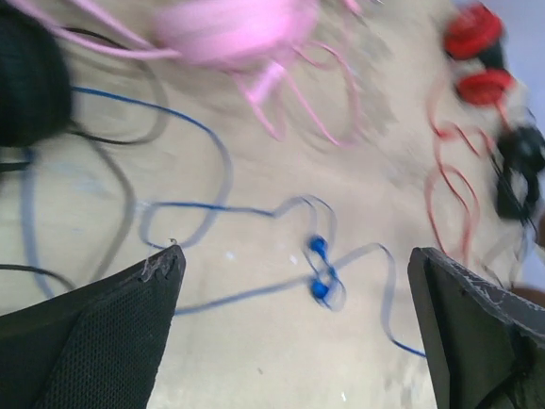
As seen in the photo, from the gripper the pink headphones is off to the left.
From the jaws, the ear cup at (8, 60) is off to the left as seen in the photo.
